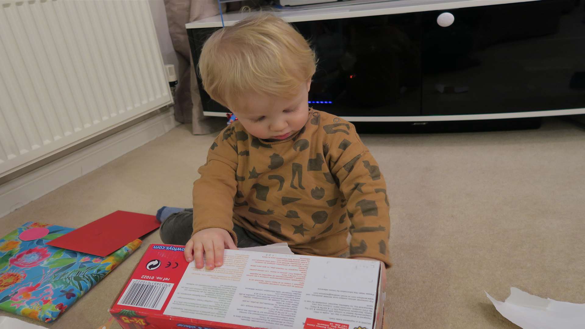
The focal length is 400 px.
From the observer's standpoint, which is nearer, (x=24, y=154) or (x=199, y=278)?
(x=199, y=278)

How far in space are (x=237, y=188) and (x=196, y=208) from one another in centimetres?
10

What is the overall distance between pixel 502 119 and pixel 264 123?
1.12m

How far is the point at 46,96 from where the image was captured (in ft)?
3.87

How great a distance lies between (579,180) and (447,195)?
347 mm

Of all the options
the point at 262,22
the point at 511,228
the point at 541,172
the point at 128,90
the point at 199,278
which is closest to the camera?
the point at 199,278

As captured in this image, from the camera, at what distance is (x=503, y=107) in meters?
1.29

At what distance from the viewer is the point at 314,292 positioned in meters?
0.47

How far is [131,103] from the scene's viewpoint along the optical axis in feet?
4.76

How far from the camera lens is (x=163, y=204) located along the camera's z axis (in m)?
1.17

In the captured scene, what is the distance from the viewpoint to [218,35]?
2.10ft

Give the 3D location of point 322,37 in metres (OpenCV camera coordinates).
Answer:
(0.10, -0.42, 1.32)

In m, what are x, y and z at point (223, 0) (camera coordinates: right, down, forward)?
(-0.24, -0.57, 1.38)

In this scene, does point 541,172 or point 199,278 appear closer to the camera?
point 199,278

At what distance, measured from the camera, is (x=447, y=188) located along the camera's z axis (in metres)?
1.10

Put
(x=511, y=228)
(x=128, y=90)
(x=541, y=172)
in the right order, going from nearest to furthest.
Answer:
(x=511, y=228) < (x=541, y=172) < (x=128, y=90)

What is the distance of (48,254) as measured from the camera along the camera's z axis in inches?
37.5

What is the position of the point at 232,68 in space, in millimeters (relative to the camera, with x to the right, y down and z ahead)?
(-88, -141, 588)

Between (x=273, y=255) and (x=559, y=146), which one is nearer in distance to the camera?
(x=273, y=255)

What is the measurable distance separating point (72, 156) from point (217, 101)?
99cm

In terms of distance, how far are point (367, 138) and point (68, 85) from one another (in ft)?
3.34

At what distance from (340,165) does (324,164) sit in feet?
0.11

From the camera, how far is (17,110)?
43.8 inches
